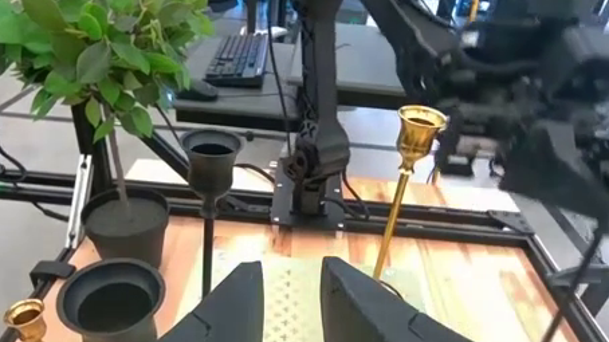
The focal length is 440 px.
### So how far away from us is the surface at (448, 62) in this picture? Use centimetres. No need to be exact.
about 44 centimetres

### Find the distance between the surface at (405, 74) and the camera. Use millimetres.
about 489 millimetres

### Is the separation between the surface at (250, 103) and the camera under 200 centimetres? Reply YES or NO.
YES

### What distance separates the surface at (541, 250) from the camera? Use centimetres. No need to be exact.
about 74 centimetres

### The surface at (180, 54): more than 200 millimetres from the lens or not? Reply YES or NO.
YES

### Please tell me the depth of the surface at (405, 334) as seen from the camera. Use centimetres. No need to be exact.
about 7 centimetres

